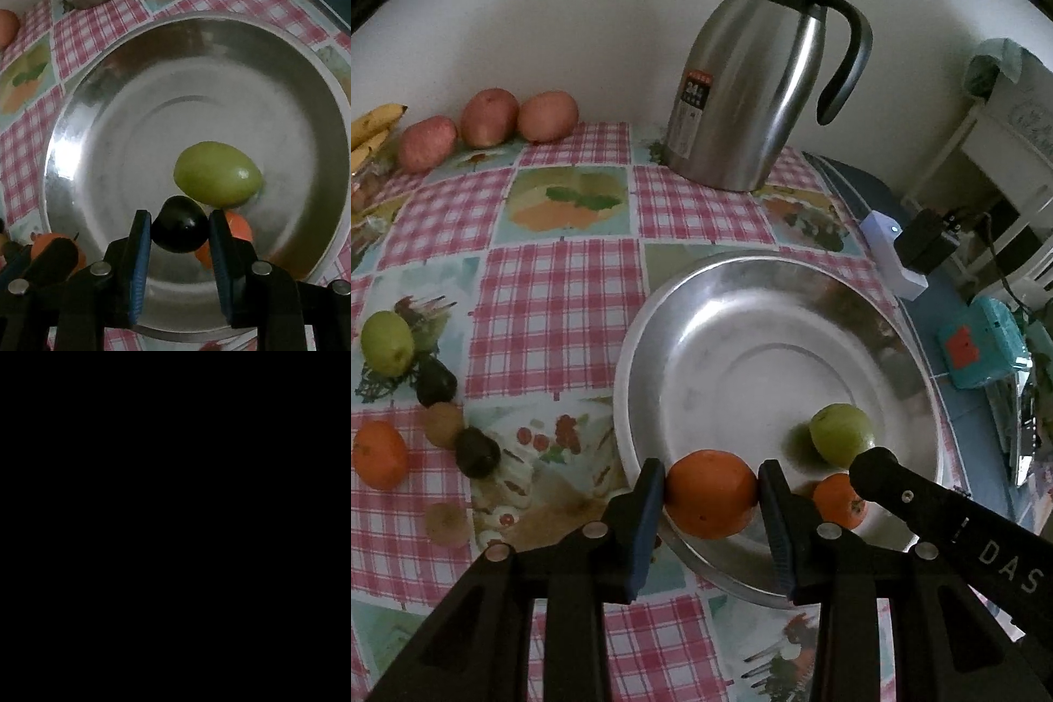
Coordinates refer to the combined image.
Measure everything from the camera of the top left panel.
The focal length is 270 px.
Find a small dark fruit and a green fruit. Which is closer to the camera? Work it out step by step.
Small dark fruit: pixel (181, 230), depth ≈ 11.2 cm
Green fruit: pixel (218, 175), depth ≈ 15.0 cm
Comparison: 11.2 < 15.0
Closer to the camera: small dark fruit
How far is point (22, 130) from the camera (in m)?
0.278
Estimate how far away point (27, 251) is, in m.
0.145
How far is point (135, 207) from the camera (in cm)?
19.9
